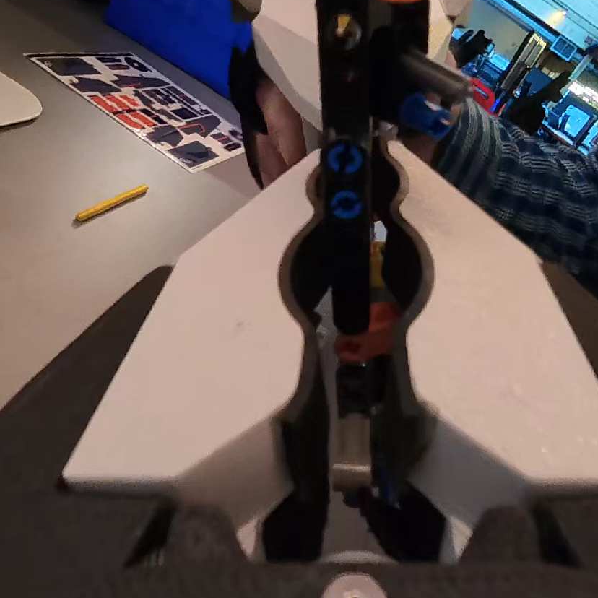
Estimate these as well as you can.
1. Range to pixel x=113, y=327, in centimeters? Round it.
Roughly 9 centimeters.
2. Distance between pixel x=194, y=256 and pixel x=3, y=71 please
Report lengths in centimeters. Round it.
Roughly 40 centimeters.
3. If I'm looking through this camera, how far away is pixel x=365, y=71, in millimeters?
Roughly 91 millimeters.
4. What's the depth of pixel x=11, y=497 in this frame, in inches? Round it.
Roughly 3 inches.
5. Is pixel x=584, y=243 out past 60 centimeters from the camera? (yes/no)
No.
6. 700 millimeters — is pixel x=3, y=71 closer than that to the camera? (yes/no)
Yes.
